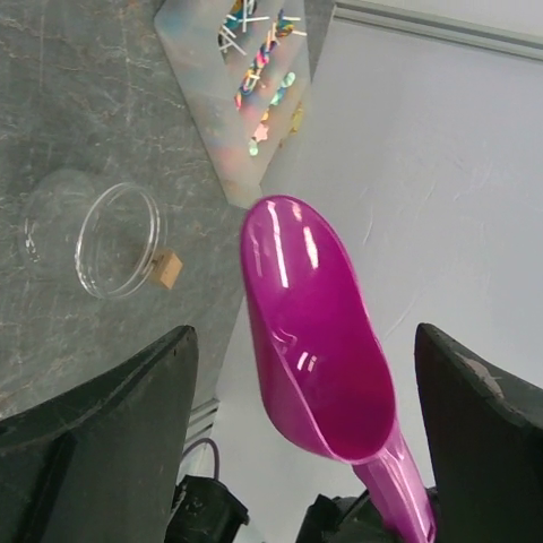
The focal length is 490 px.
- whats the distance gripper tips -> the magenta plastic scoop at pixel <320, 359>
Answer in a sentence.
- The distance separating the magenta plastic scoop at pixel <320, 359> from the fingertips is 2.2 in.
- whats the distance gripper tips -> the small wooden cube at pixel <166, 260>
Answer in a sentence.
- The distance separating the small wooden cube at pixel <166, 260> from the fingertips is 13.9 in.
